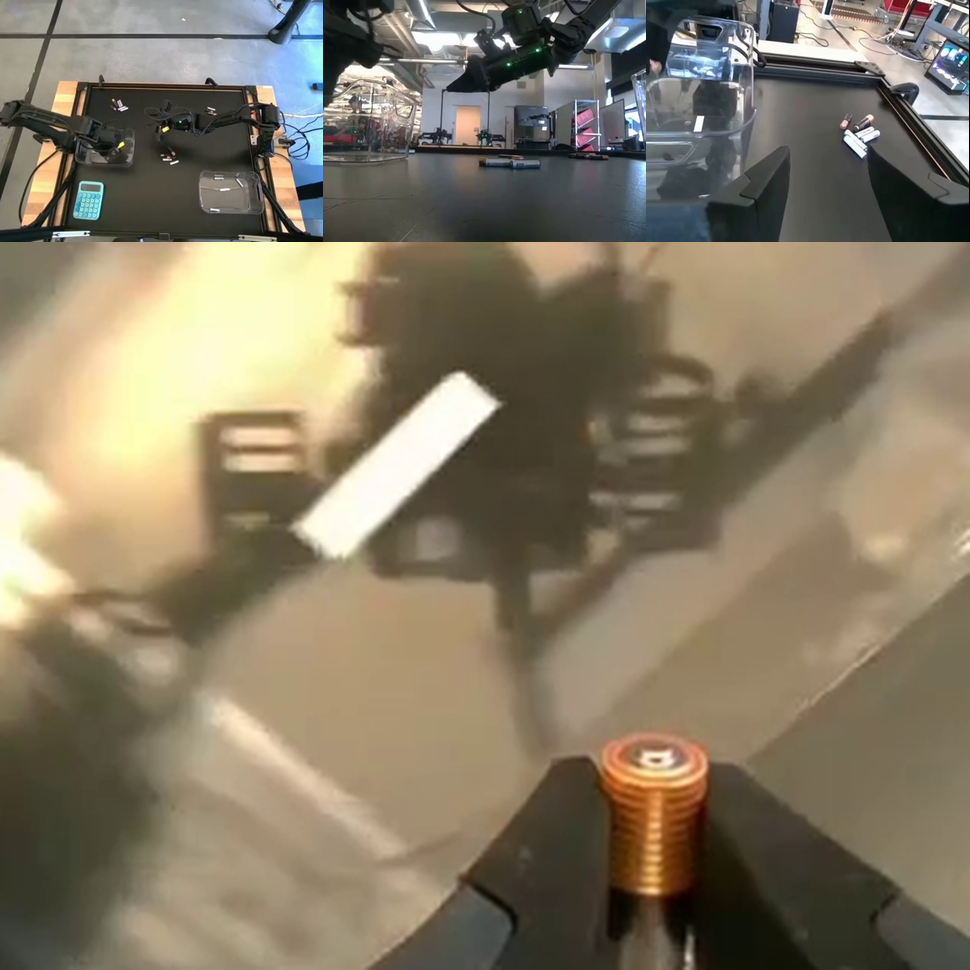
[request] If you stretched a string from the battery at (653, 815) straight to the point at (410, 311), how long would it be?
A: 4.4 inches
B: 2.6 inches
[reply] A
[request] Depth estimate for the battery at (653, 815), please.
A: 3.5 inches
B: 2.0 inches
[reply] A
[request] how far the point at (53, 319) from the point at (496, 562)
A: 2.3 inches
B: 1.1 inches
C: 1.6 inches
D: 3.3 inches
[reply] D
